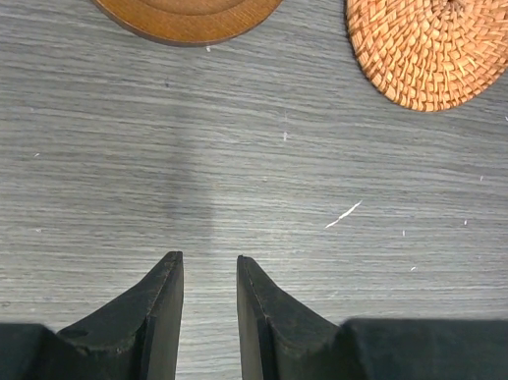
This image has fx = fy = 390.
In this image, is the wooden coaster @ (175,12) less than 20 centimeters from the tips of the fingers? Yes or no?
yes
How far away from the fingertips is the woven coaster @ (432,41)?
16.1 centimeters
